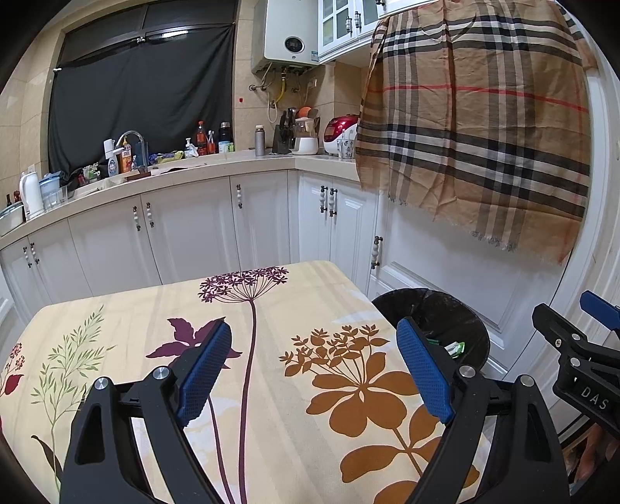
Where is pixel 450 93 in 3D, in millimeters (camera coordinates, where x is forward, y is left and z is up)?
(346, -288, 351)

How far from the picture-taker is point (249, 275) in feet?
1.44

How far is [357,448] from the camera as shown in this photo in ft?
0.55

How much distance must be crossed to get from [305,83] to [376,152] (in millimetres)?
1287

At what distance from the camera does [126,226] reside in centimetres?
83.8

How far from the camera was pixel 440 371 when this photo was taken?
0.07 m

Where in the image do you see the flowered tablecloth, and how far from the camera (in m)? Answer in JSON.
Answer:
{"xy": [271, 427], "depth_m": 0.189}

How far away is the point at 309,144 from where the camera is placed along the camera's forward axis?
1270 mm

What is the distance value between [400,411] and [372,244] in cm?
61.8

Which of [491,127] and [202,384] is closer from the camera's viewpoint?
[202,384]

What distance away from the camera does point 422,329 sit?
1.761ft

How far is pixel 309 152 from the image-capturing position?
1.28m

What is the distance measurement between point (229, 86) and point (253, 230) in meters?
1.10

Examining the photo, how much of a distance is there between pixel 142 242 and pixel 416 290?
44.33 inches

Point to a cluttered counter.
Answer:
(217, 163)

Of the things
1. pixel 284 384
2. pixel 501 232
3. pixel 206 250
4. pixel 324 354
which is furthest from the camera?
pixel 206 250

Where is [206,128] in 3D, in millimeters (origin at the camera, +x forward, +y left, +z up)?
(1329, 731, 899)

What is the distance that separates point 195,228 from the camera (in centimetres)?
103.0

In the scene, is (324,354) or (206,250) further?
(206,250)
